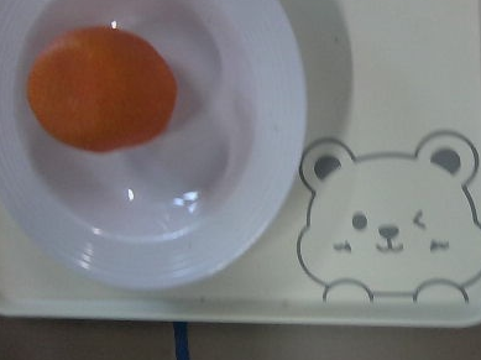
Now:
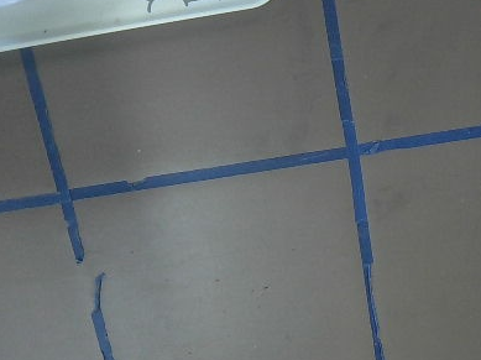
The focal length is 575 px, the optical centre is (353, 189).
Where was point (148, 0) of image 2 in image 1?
[325, 286]
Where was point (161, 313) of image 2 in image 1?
out of view
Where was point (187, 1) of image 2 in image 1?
[372, 295]
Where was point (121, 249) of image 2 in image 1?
out of view
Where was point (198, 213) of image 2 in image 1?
out of view
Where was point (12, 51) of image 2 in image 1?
[164, 313]
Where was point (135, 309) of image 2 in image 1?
out of view
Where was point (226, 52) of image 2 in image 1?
out of view
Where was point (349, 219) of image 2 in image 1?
out of view
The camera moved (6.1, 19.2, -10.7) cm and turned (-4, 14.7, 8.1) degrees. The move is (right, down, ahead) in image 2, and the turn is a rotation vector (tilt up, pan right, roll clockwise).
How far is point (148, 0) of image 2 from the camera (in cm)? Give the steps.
Same point in image 1: (325, 286)
Lens distortion: small
With the camera's turn undone = (325, 286) rotated by (4, -14.7, -8.1) degrees = (185, 262)
Parallax in y = 262 - 0 = 262 px
Pixels from centre = 262 - 189 = 73 px
Depth = (focal length · move down - pixels from centre · move ahead) / parallax = (575 · 19.2 - 73 · (-10.7)) / 262 = (11040 - (-781.1)) / 262 = 11821.1 / 262 = 45.1 cm
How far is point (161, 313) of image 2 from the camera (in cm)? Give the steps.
Same point in image 1: out of view, so can't triangulate
Estimated depth ≈ 51.2 cm
